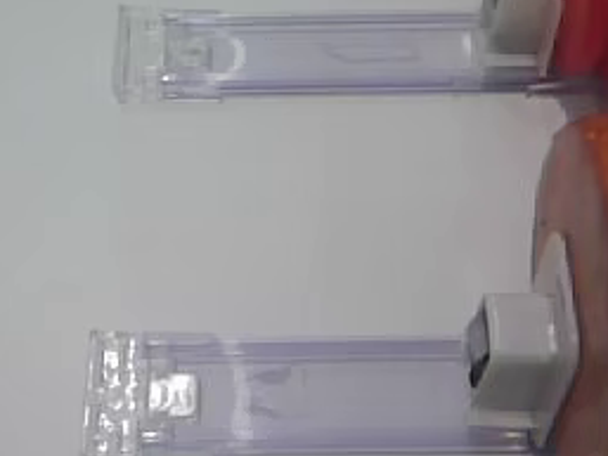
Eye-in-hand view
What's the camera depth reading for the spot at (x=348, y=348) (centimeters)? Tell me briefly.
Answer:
Roughly 34.8 centimetres from the viewpoint.
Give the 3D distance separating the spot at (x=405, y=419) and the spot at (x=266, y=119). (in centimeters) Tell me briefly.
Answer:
It comes to 11.4 centimetres.
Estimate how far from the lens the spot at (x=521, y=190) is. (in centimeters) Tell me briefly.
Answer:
Estimated at 37.7 centimetres.
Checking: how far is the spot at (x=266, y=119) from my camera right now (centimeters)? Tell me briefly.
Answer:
The depth is 39.1 centimetres.
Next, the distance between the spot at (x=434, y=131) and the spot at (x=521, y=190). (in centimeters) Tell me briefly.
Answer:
I get 3.6 centimetres.
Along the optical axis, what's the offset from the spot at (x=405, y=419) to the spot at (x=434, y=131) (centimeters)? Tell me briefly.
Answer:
5.4 centimetres behind.
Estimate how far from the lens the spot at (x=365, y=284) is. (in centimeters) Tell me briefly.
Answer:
I'd say 36.0 centimetres.
